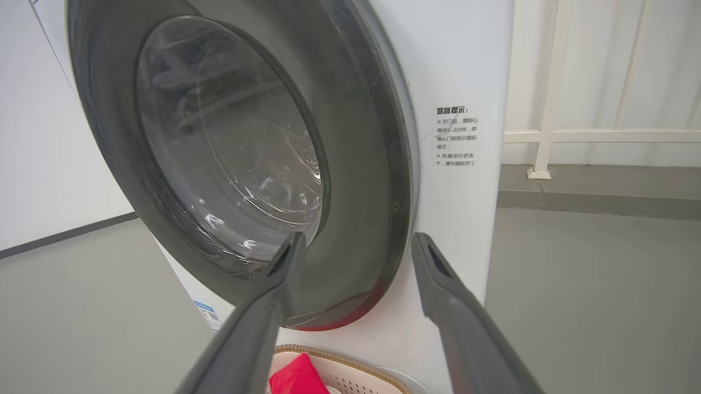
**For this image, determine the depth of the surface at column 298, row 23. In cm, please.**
18.1

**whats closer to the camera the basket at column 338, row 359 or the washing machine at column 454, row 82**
washing machine

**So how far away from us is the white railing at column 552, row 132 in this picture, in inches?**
34.2

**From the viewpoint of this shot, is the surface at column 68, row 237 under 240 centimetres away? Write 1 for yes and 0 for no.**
1

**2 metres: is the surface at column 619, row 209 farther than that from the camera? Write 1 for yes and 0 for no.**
0

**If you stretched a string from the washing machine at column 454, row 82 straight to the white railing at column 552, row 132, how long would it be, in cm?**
91.6

